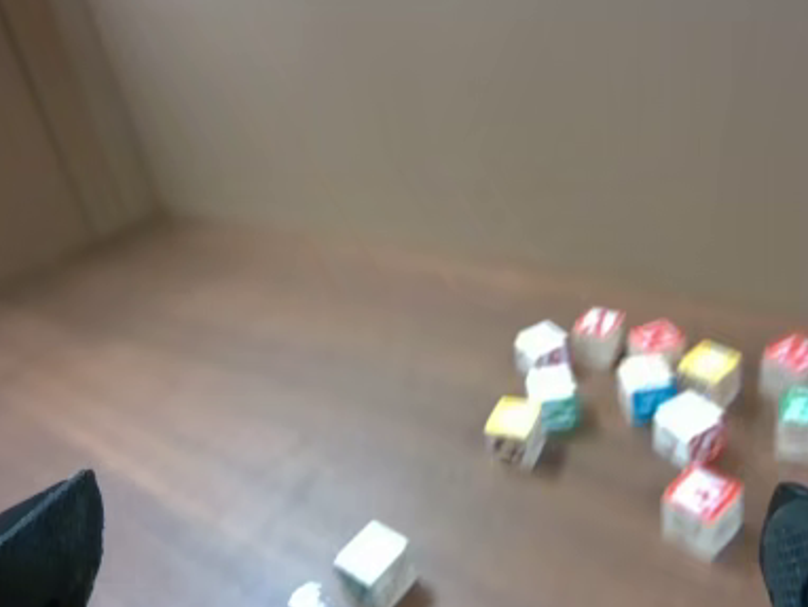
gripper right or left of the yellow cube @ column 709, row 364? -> left
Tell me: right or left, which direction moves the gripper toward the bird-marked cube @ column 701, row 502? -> right
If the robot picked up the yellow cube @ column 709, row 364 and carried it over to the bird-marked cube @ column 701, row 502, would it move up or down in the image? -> down
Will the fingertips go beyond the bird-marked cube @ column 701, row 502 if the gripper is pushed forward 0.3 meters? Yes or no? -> yes
